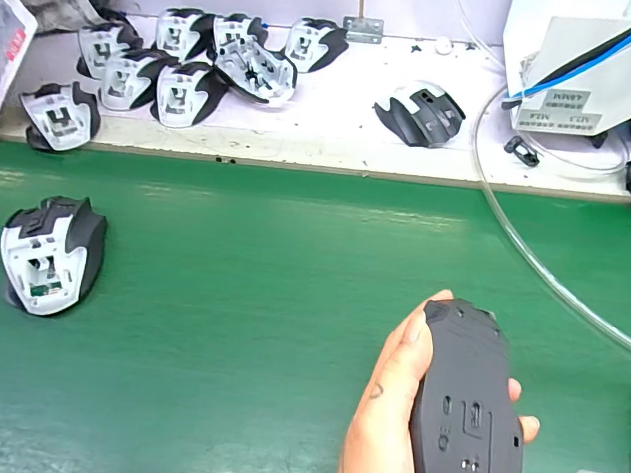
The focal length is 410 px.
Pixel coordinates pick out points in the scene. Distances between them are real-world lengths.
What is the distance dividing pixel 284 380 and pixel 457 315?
153mm

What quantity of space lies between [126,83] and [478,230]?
0.440 m

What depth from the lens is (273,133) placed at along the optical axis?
19.08 inches

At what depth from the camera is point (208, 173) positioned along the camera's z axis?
45.2 centimetres

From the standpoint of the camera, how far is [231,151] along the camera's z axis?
466 mm

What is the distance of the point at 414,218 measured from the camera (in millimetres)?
397

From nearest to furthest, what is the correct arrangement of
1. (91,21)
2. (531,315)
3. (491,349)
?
(491,349)
(531,315)
(91,21)

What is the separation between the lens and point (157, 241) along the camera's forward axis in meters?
0.407

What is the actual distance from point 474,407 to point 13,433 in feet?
1.043

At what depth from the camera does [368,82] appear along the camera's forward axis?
0.541 meters

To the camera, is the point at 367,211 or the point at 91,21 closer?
the point at 367,211

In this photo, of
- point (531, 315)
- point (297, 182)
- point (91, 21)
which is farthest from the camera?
point (91, 21)

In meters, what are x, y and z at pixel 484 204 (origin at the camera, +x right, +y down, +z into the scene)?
(0.173, -0.033, 0.406)

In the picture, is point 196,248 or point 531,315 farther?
point 196,248

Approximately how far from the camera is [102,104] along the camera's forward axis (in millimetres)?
517

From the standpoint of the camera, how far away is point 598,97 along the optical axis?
38.6cm

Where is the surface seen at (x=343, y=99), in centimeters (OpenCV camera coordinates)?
(3.6, -17.5, 52.0)

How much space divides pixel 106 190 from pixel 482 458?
415 mm

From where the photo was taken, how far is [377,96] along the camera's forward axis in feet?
1.698

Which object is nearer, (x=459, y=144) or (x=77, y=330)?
(x=77, y=330)

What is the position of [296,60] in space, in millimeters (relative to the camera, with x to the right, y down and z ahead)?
(-24, -239, 560)

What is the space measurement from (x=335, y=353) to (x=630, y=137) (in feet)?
1.413

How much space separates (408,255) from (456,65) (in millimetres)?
339
